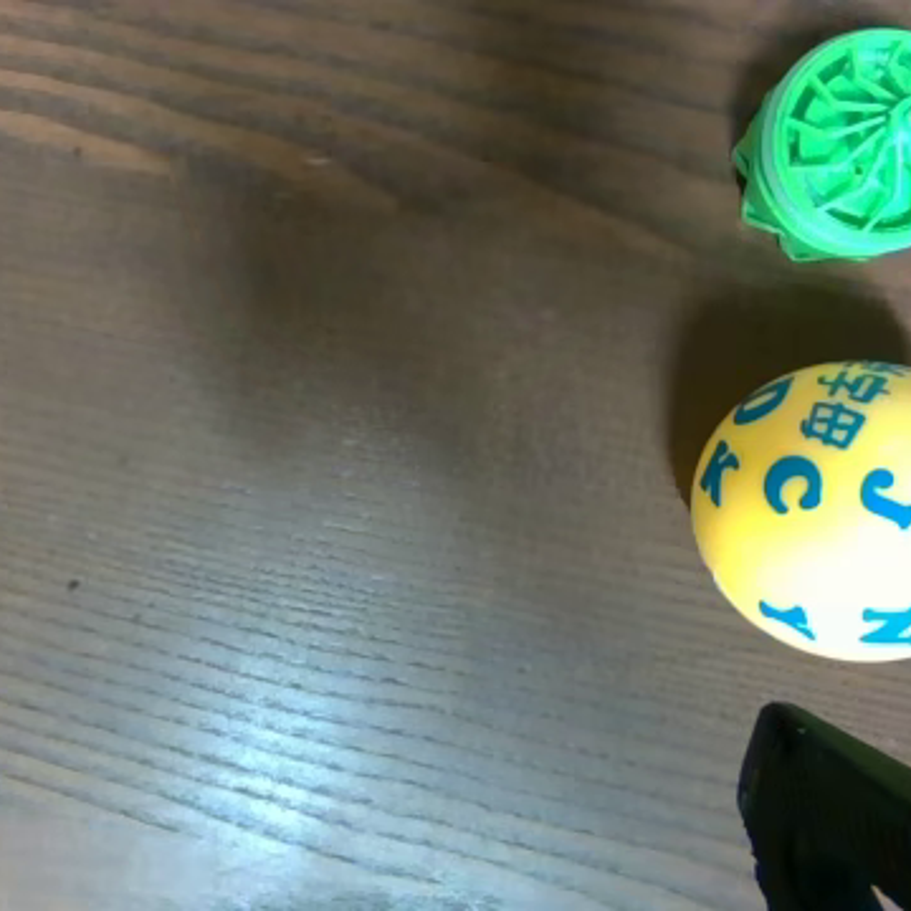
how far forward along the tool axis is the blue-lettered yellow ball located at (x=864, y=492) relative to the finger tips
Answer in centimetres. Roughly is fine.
about 7 centimetres

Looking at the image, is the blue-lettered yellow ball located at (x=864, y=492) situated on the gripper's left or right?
right

